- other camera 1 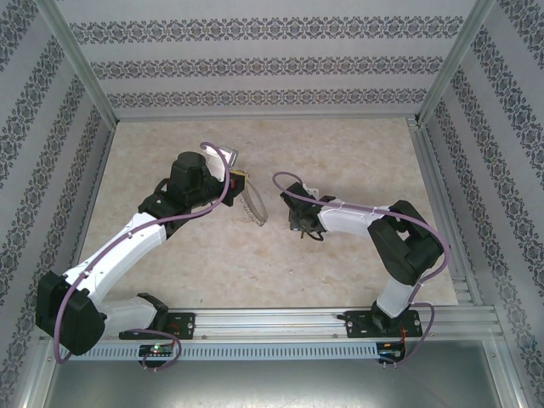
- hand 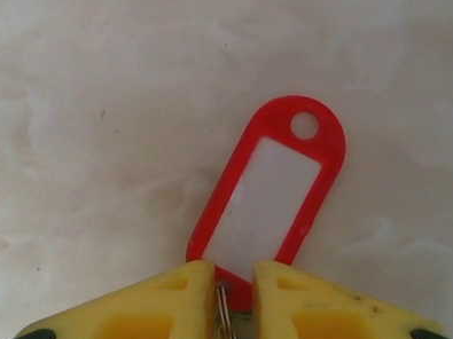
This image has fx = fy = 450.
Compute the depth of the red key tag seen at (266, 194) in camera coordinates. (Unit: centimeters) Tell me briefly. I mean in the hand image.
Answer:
9.9 centimeters from the camera.
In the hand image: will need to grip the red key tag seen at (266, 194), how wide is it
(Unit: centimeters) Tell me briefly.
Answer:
Just about 2.2 centimeters.
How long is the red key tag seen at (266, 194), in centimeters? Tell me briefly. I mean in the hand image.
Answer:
Approximately 4.4 centimeters.
